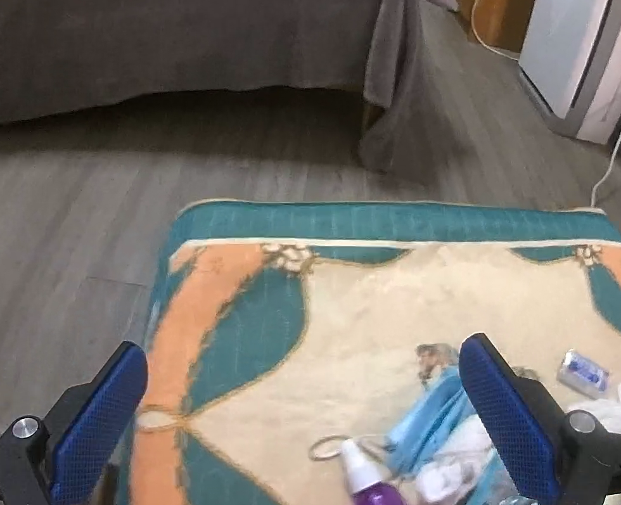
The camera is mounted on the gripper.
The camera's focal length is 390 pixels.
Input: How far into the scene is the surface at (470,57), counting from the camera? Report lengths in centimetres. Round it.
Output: 124
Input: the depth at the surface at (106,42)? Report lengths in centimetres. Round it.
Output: 65
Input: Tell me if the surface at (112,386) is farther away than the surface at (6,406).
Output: no
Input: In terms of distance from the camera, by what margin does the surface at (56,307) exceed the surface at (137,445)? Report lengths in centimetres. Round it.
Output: 31
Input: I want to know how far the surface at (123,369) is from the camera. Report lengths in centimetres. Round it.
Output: 9
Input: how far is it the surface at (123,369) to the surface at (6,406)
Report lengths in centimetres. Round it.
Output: 58
